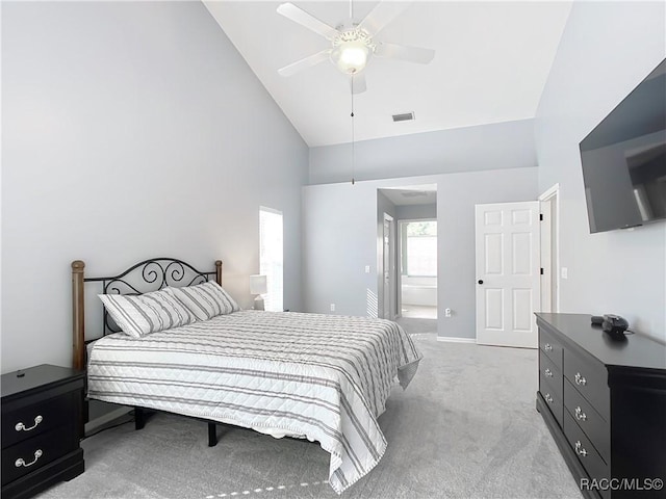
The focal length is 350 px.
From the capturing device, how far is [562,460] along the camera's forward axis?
7.24ft

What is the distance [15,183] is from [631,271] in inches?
159

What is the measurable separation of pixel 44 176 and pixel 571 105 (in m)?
4.58

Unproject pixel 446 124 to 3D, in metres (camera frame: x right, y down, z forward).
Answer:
(1.85, -2.04, 5.76)

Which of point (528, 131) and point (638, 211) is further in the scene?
point (528, 131)

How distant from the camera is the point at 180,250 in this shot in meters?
3.70

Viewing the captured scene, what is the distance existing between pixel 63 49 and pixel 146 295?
6.43 feet

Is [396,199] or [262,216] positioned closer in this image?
[262,216]

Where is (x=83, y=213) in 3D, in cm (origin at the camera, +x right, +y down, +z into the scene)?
(-192, -28, 273)

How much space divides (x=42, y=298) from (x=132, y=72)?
6.81ft

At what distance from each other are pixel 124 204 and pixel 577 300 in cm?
426

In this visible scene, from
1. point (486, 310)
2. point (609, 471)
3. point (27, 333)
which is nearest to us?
point (609, 471)

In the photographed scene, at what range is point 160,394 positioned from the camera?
2301mm

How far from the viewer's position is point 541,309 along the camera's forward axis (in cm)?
490

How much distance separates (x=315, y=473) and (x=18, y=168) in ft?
8.92

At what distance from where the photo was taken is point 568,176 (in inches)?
142

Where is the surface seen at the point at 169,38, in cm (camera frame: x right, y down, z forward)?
(-167, -215, 361)

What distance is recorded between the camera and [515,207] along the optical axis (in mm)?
5035

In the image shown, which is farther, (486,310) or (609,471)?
(486,310)

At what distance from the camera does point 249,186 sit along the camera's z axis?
4.87 metres

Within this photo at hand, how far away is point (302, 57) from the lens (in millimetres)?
4691

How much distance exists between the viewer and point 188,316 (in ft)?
10.3

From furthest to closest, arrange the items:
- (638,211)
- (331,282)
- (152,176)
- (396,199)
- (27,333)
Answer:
1. (396,199)
2. (331,282)
3. (152,176)
4. (27,333)
5. (638,211)
